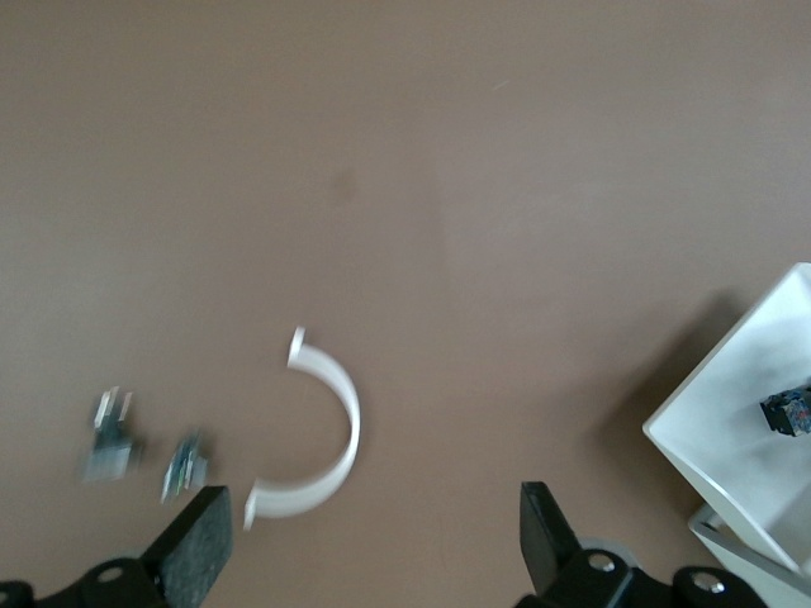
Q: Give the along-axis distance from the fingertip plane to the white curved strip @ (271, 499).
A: Around 13.1 inches
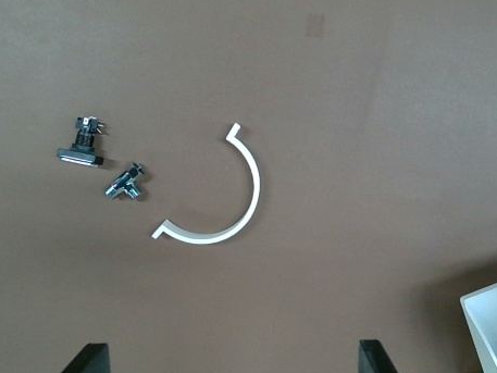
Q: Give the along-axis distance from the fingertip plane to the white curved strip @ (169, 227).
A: Around 16.6 inches
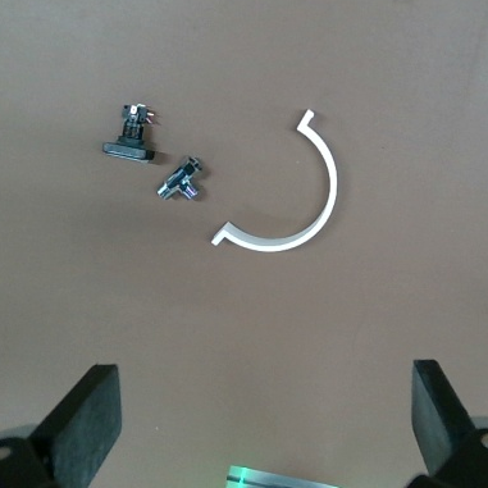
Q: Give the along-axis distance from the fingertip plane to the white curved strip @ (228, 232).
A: Around 16.8 inches
